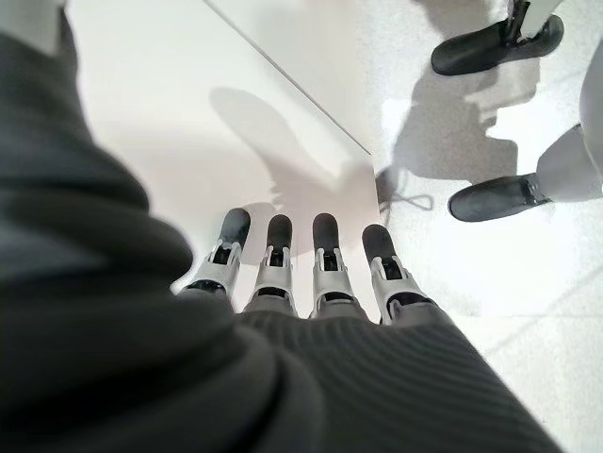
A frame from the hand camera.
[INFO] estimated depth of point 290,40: 24 centimeters
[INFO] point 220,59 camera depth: 16 centimeters
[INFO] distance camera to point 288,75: 23 centimeters
